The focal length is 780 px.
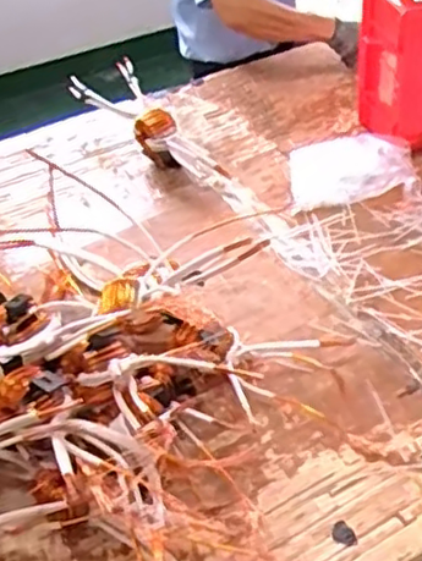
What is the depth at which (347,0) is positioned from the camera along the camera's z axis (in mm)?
2342

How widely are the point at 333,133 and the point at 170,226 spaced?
417mm

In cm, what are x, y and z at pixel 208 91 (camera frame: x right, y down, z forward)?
(-0.4, -42.0, 173.3)

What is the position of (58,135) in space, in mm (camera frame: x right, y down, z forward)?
(-306, -294, 1611)

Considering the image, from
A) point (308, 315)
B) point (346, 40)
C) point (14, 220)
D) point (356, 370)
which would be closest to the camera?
point (356, 370)

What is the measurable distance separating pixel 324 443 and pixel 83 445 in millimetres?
296

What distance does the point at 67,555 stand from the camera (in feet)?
2.909

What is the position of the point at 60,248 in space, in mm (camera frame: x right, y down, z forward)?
(-233, -50, 1242)

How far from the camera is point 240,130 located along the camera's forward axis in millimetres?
1583

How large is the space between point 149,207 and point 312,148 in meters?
0.334

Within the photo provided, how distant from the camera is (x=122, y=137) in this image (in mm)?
1576

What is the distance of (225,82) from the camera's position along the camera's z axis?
177.5 centimetres

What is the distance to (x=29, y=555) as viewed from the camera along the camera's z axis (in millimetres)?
890

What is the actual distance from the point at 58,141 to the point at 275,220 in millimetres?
550

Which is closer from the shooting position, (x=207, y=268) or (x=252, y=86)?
(x=207, y=268)

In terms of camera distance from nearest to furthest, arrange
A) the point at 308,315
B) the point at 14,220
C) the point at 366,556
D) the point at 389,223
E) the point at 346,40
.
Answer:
the point at 366,556
the point at 308,315
the point at 389,223
the point at 14,220
the point at 346,40

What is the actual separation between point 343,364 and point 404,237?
1.030 ft

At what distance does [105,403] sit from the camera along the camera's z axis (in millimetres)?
956

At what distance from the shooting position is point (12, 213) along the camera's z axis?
1.451 m

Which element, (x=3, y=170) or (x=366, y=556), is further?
(x=3, y=170)

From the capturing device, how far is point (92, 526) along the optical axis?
90.3 cm

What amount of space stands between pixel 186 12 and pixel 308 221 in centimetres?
84.3

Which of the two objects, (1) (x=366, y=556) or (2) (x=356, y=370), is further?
(2) (x=356, y=370)
